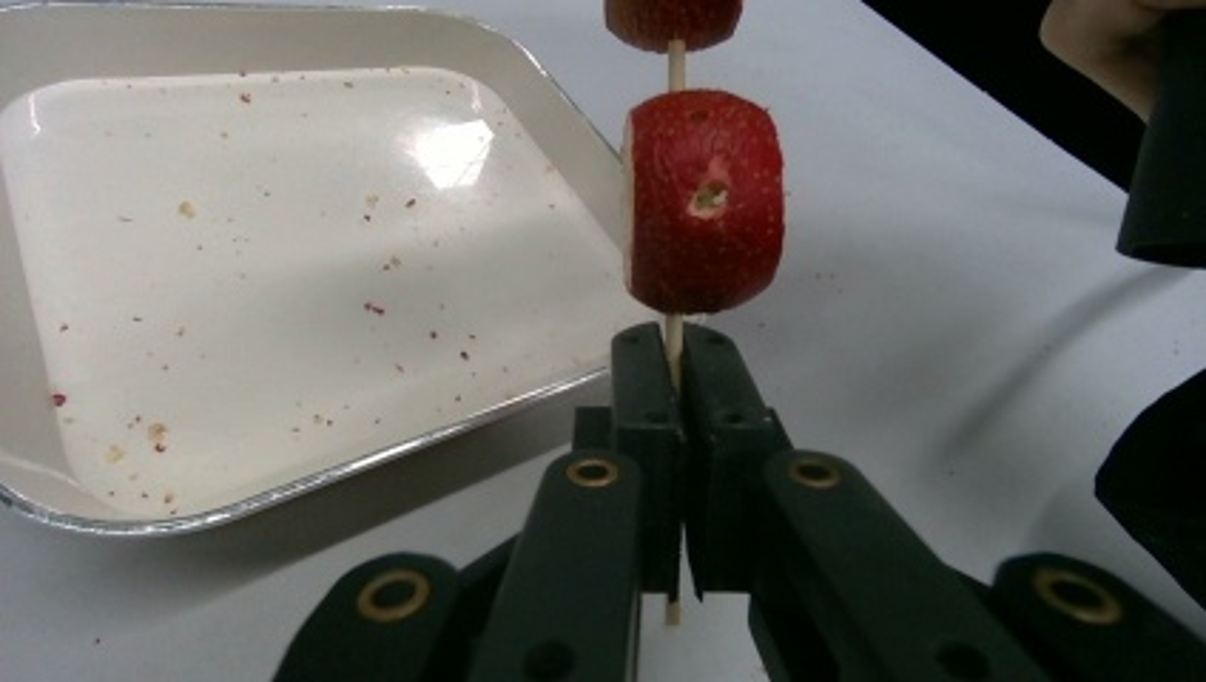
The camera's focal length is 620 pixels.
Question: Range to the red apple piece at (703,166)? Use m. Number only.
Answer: 0.086

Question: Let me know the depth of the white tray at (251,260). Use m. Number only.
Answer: 0.143

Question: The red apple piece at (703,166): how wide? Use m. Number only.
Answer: 0.022

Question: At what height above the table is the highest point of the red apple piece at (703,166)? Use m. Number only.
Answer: 0.082

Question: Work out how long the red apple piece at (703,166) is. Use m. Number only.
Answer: 0.033

